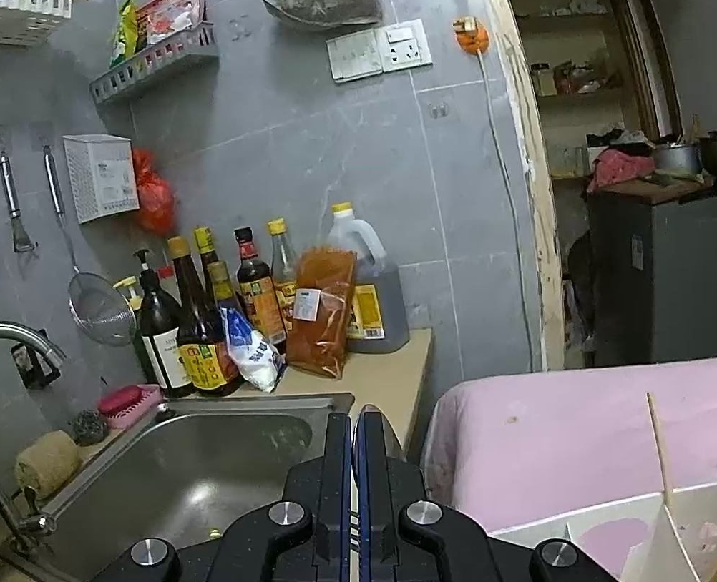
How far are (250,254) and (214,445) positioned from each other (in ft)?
1.13

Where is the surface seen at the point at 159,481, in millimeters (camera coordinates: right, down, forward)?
(-313, 297, 594)

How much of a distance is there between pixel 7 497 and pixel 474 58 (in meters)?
0.92

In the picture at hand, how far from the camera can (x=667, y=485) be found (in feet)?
0.56

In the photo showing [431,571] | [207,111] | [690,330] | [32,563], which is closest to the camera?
[431,571]

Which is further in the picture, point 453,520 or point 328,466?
point 328,466

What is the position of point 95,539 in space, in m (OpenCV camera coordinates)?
(-0.343, 0.320, 0.429)

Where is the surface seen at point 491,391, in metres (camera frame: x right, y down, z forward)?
(0.167, 0.124, 0.521)

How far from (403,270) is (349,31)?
0.44 metres

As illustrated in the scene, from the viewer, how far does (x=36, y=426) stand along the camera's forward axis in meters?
0.52

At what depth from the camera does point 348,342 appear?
2.430 ft

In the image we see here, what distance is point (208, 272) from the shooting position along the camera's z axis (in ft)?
2.49

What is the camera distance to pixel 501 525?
31.9 cm

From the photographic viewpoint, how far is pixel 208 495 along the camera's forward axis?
636 mm

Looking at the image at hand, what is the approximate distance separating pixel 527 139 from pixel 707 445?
0.55m

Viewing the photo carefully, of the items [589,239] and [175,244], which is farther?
[589,239]

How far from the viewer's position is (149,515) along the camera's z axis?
540 millimetres

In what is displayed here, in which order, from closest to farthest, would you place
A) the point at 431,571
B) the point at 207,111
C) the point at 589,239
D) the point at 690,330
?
the point at 431,571 < the point at 207,111 < the point at 690,330 < the point at 589,239

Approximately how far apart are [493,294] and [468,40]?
1.461 ft

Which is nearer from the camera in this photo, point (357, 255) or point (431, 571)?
point (431, 571)

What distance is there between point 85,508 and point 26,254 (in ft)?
1.31

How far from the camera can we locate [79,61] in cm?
65.6

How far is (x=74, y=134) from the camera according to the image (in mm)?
658
